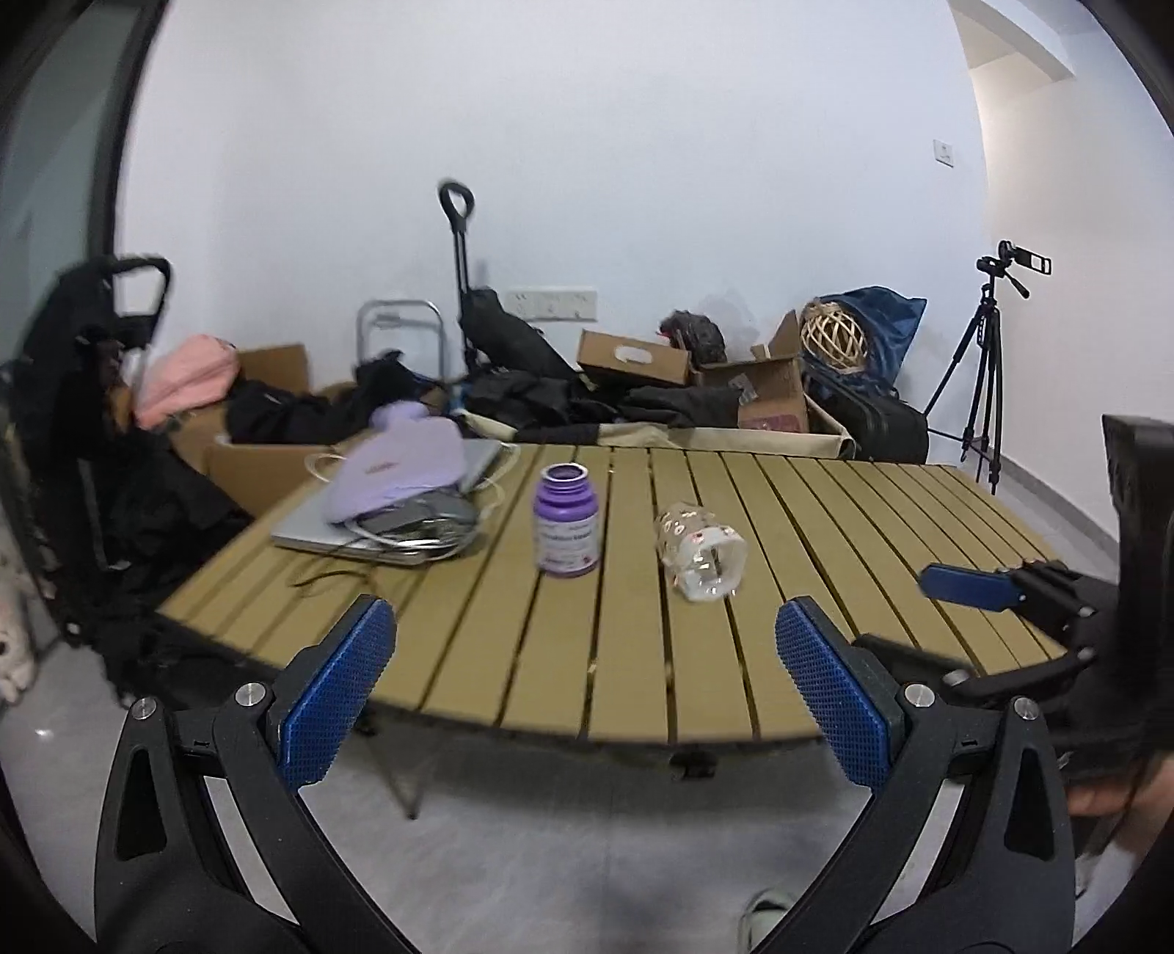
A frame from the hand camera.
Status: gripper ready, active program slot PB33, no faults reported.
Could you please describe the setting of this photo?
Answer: It is an indoor room with white walls, a grey floor and cluttered belongings along the back wall.
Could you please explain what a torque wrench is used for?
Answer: A torque wrench is used to tighten a bolt or nut to a specific torque.
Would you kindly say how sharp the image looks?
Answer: Slightly soft and blurry
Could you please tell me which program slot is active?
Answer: Program slot PB33
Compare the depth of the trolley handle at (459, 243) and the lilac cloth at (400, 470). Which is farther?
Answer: trolley handle
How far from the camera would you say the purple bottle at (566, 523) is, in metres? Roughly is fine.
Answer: 0.40
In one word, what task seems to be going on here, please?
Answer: Grasping
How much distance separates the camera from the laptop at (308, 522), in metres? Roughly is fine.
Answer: 0.46
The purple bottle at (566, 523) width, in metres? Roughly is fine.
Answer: 0.06
